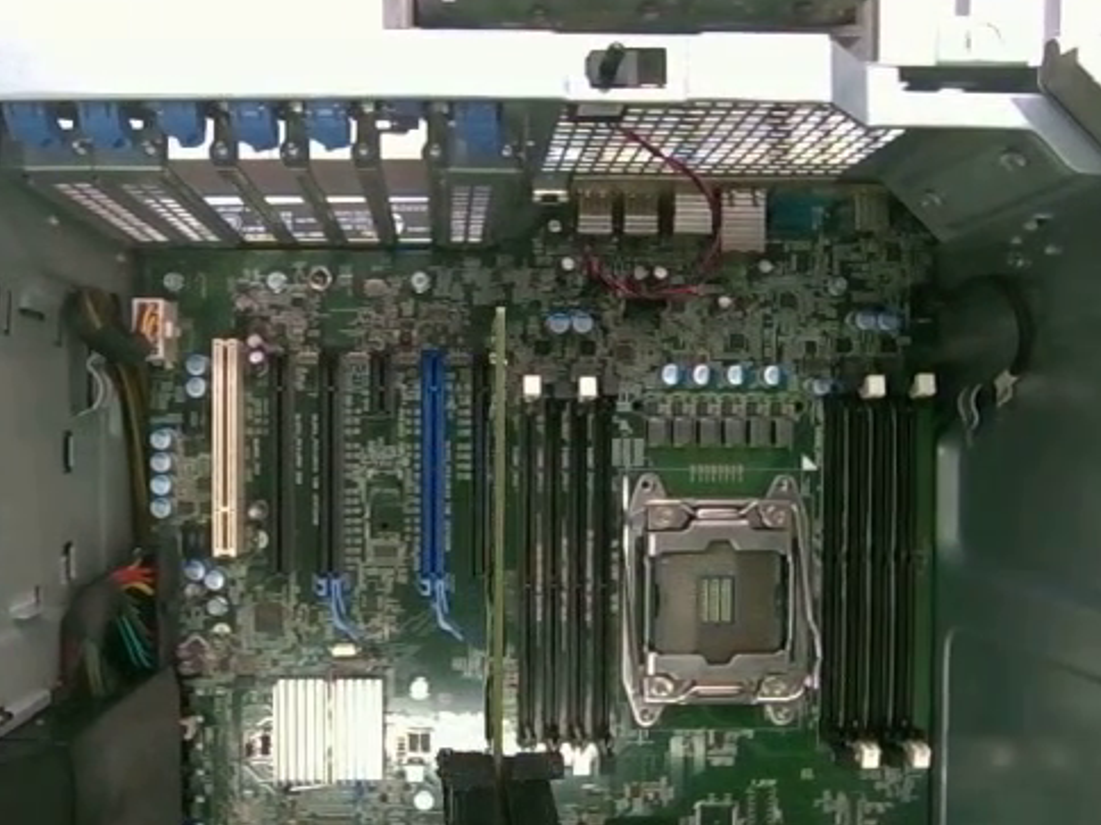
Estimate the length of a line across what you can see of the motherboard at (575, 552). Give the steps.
Physical size: about 30.1 cm
Endpoints: (184, 559), (926, 547)
Size in the image = sqrt((926 - 184)^2 + (559 - 547)^2) = 742 px
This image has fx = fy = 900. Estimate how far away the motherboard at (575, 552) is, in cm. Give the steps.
Distance = focal length * physical size / size in the image = 900 * 30.1 / 742 = 36.5 cm
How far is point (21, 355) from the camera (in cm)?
27.3
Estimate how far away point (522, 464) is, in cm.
36.3
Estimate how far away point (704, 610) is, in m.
0.363
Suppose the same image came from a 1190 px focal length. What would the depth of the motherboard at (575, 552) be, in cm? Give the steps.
Distance = focal length * physical size / size in the image = 1190 * 30.1 / 742 = 48.3 cm
